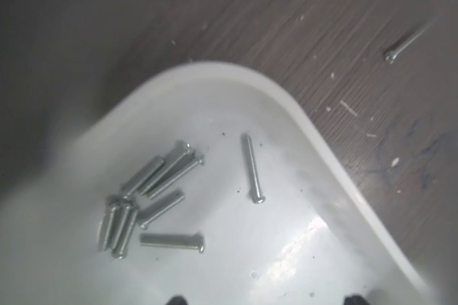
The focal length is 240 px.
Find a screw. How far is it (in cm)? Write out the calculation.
Pixel: (154, 240)
Edges: (141, 243), (204, 243)
Size in the image = 204 - 141 = 63 px
Actual size ≈ 4.2 cm
Depth = focal length · actual size / size in the image = 240 · 4.2 / 63 = 16.0 cm
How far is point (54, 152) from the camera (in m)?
0.147
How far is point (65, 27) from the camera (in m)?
0.138
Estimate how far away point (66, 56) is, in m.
0.140
